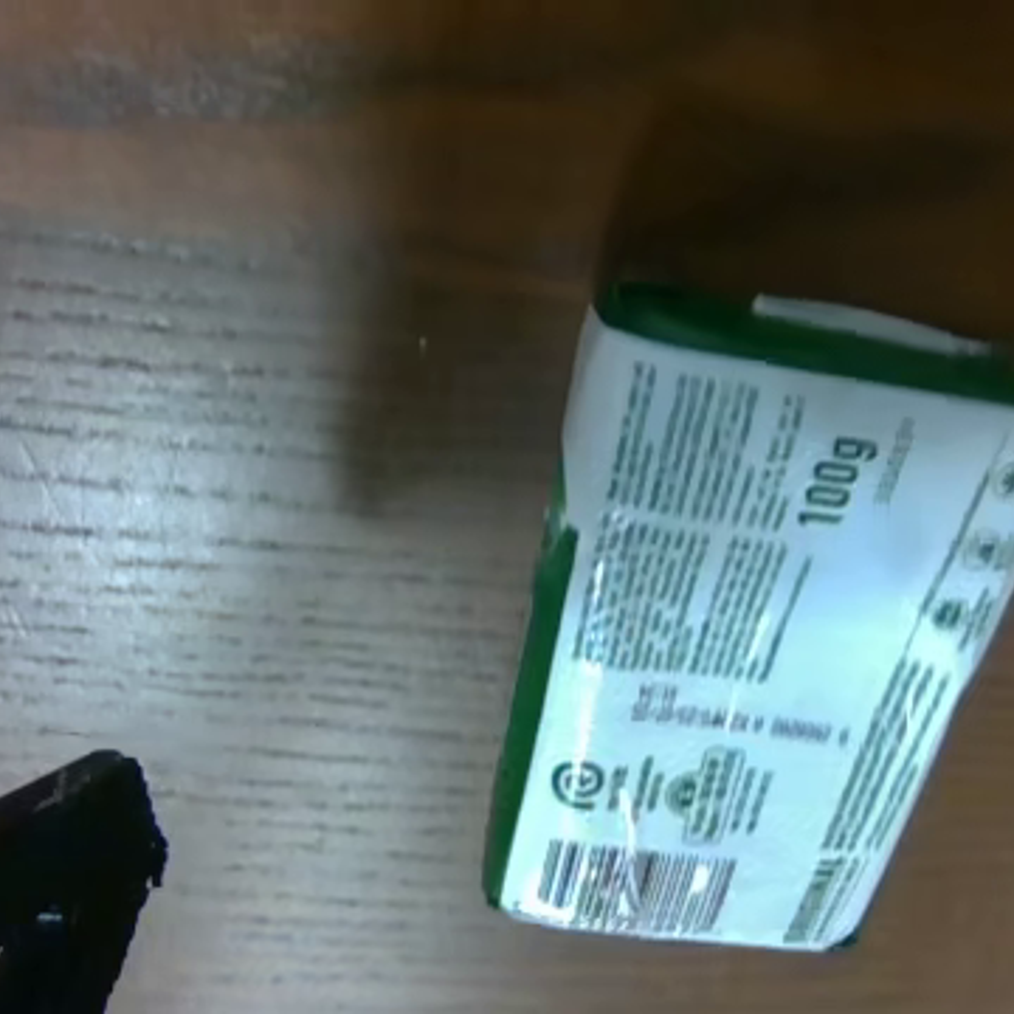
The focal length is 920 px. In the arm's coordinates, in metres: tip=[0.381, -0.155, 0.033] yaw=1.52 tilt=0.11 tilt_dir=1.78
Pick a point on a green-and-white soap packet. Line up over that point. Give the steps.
Green-and-white soap packet: pixel (770, 654)
Spot straight below the gripper: (562, 733)
Offset right in the image ≈ 0.024 m
Offset up in the image ≈ 0.011 m
Image right, in the arm's axes = (cos(yaw), sin(yaw)) = (cos(1.52), sin(1.52)) = (0.051, 0.999)
Image up, in the arm's axes = (-sin(yaw), cos(yaw)) = (-0.999, 0.051)
Move = offset right × image right + offset up × image up = 0.024 × (0.051, 0.999) + 0.011 × (-0.999, 0.051) = (-0.010, 0.025) m
Target = tip + move = (0.381, -0.155) + (-0.010, 0.025) = (0.371, -0.130) m
Length of the move = √((-0.010)² + 0.025²) = 0.027 m
Already lined up (within 0.02 m)? 0.027 ≥ 0.02, so no
